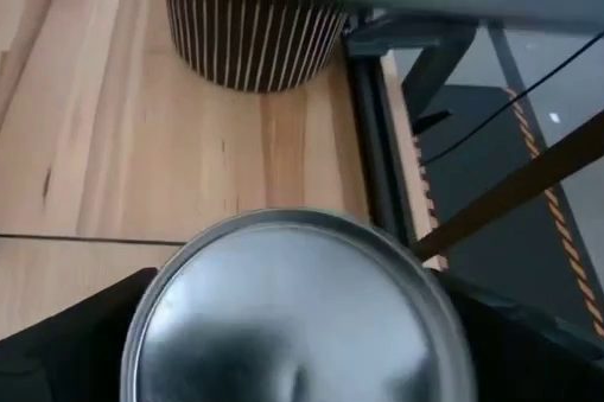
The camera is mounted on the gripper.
<question>Compute the depth of the silvery lid located at (294,320) in camera coordinates.</question>
<answer>The z-distance from the camera to the silvery lid located at (294,320) is 7.8 centimetres.</answer>
<question>How far does the silvery lid located at (294,320) sit to either side of the jaws?</question>
<answer>The left-right offset of the silvery lid located at (294,320) with respect to the end effector is 0.3 centimetres left.</answer>
